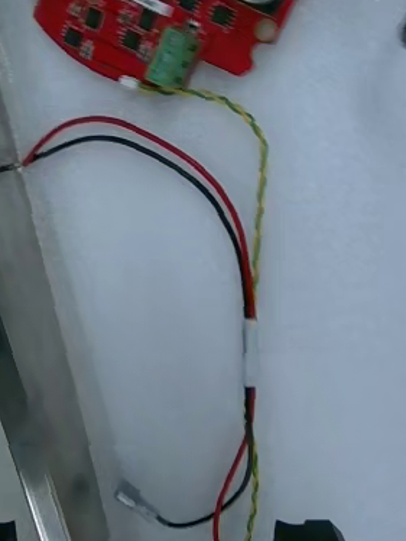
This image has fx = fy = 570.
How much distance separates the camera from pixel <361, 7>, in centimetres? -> Looks like 16.6 centimetres.
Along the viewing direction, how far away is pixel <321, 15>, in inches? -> About 6.6 inches from the camera.
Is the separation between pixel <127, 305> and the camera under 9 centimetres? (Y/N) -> N
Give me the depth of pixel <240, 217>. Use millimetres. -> The depth is 184 millimetres.
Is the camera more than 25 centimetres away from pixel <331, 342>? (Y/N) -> N
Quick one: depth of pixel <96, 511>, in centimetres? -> The camera is 20.7 centimetres from pixel <96, 511>.
